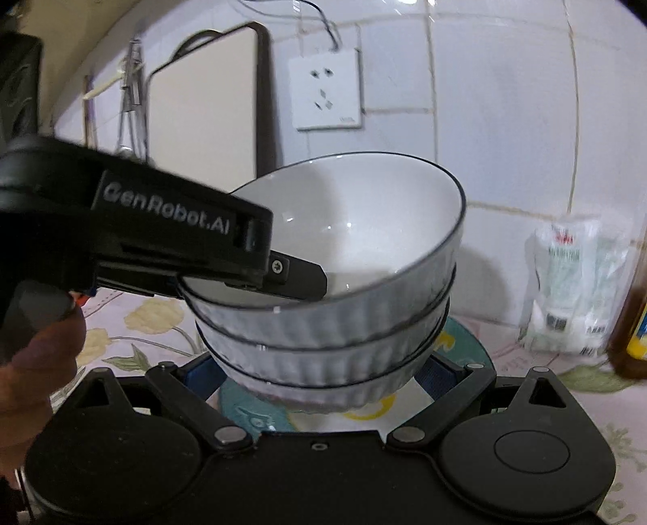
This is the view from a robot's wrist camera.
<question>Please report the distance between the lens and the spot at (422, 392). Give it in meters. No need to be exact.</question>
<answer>0.21 m</answer>
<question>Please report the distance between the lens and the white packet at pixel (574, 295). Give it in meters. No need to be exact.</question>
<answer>0.21 m</answer>
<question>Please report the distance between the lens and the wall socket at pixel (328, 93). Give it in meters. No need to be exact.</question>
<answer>0.29 m</answer>
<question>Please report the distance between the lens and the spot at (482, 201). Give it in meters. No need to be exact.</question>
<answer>0.27 m</answer>
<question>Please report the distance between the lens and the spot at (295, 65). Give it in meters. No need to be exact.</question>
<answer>0.28 m</answer>
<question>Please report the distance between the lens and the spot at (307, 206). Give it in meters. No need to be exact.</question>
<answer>0.16 m</answer>
